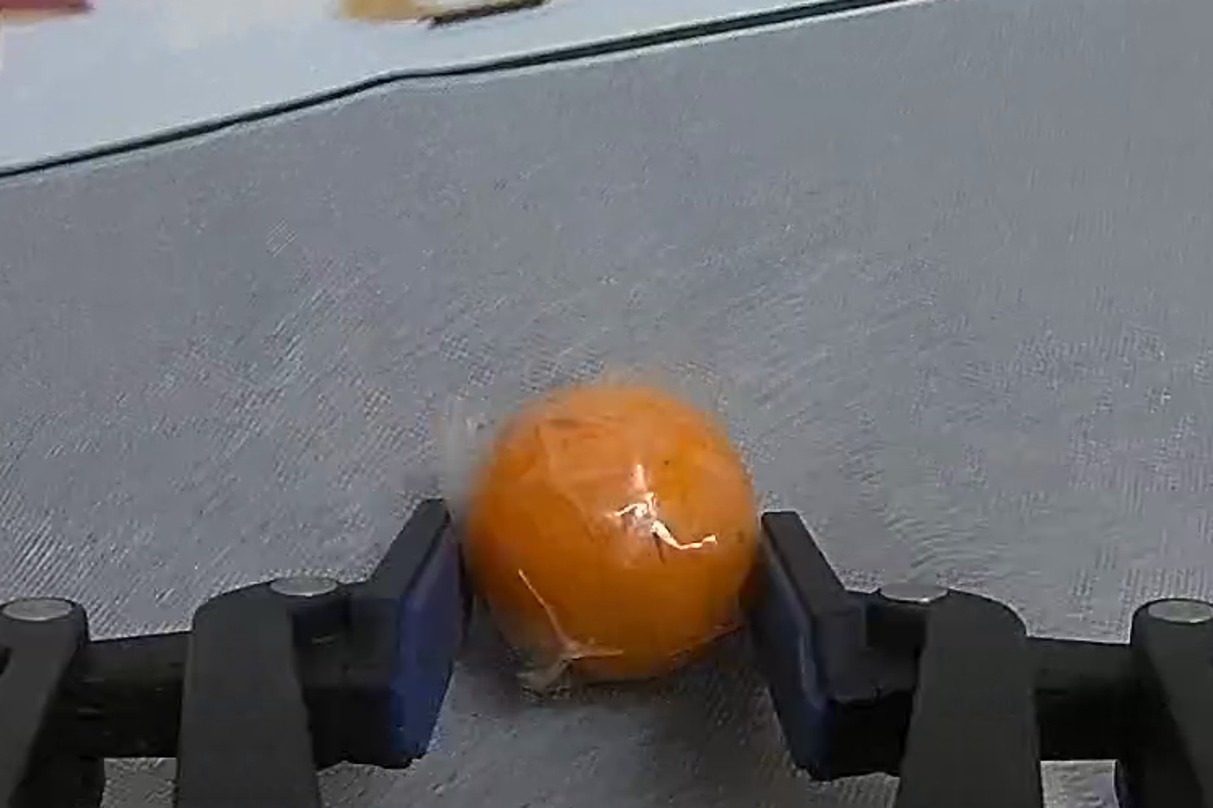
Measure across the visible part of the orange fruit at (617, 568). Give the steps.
True span ~ 3.4 cm
Edges: (581, 386), (640, 680)
Span in pixels = sqrt((640 - 581)**2 + (680 - 386)**2) = 300 px
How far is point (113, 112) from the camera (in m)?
0.25
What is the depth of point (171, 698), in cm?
8.7
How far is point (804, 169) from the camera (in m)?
0.24
